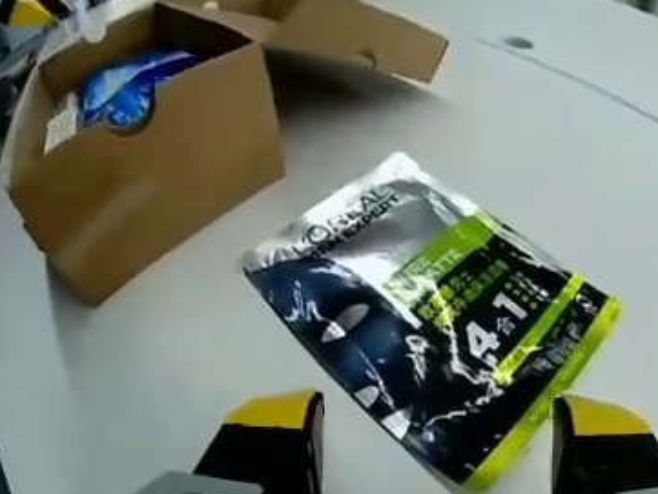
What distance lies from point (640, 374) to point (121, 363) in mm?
253

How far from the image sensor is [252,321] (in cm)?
18.2

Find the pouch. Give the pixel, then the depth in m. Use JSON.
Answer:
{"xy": [431, 316], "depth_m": 0.165}

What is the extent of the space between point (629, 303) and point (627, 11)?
0.794 m

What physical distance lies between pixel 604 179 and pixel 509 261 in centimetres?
11.3

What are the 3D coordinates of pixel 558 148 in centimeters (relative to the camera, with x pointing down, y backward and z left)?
(-7.1, -23.5, -16.2)

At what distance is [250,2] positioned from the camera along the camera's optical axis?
0.413 meters

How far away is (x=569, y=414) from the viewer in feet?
0.255

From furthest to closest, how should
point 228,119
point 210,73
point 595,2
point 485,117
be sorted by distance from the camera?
1. point 595,2
2. point 485,117
3. point 228,119
4. point 210,73

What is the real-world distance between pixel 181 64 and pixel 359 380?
0.260 meters

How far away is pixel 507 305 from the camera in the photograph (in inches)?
6.39

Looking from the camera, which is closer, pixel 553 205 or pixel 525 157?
pixel 553 205

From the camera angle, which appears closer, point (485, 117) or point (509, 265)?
point (509, 265)

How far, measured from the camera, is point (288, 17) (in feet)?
0.555

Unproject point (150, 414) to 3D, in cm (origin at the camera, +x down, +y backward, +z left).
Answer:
(7.7, -15.6, 8.9)

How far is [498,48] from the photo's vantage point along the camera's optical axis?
357 millimetres

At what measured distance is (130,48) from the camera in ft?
1.169

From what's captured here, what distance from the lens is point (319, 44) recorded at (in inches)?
7.59
